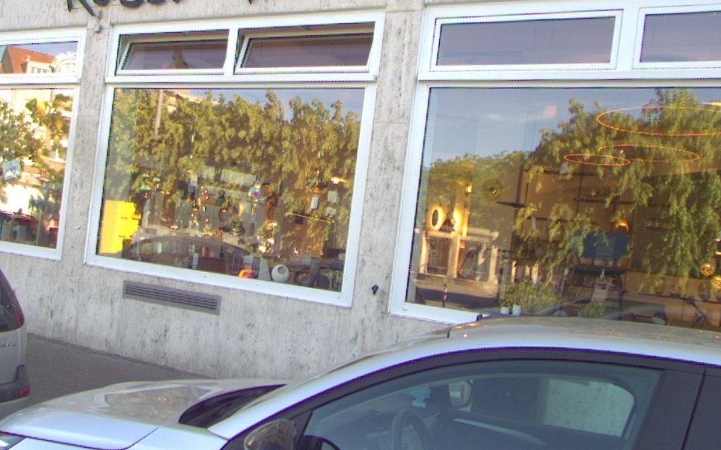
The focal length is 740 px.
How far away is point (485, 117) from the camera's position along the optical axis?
11916mm

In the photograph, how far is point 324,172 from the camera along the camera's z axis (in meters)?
13.0

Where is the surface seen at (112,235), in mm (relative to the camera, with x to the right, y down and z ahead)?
(-2853, 109, 8202)

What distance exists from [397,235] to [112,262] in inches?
130

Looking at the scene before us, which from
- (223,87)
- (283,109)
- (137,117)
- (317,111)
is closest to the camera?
(223,87)

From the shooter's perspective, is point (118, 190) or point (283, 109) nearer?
point (118, 190)

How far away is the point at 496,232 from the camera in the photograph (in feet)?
38.4

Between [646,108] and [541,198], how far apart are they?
13.2 metres

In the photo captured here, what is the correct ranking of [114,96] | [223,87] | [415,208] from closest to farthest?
[415,208], [223,87], [114,96]

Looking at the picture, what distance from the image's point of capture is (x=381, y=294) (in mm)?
6522

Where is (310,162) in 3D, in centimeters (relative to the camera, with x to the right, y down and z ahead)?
(-88, -101, 1255)

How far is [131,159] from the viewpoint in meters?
8.37

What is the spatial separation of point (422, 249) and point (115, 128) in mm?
3776

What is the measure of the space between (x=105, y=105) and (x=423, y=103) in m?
3.67

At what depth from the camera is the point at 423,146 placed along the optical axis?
6519mm

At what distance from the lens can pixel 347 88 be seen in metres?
6.85

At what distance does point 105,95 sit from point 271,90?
213 centimetres

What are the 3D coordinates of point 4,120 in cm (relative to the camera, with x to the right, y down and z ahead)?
(-554, -157, 1094)

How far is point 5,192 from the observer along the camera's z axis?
913 centimetres

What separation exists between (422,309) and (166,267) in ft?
9.70

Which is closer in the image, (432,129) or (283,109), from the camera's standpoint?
(432,129)

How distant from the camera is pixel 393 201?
6548 mm
